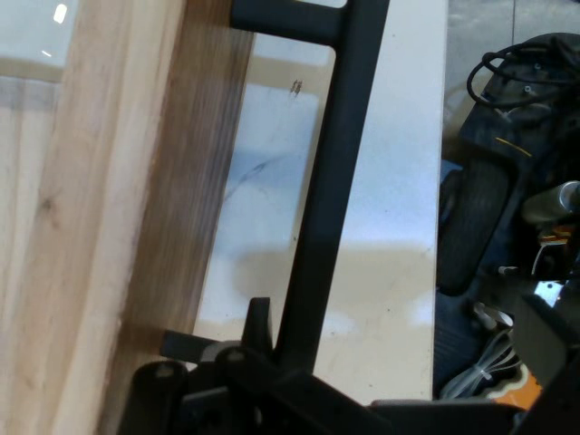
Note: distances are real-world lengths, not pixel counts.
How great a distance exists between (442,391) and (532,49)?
1.393 ft

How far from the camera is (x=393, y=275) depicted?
26.1 cm

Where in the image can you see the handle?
(330, 181)

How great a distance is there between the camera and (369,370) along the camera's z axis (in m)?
0.26

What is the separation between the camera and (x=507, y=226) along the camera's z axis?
66.3cm

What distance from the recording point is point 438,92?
10.37 inches

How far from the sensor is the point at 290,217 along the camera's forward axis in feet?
0.87

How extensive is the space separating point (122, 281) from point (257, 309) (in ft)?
0.18

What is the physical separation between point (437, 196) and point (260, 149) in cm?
8.8

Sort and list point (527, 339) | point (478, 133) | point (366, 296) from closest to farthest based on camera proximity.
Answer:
point (527, 339) < point (366, 296) < point (478, 133)

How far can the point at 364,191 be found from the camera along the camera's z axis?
0.26m

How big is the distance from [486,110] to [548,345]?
580 mm

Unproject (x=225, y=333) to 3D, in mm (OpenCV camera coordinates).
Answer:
(-31, 56, 264)

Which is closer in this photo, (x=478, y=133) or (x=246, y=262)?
(x=246, y=262)

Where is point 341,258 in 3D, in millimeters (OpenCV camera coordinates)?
(24, 20, 263)

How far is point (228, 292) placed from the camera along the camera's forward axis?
10.44 inches

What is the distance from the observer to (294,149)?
267mm

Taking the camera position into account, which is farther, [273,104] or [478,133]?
[478,133]
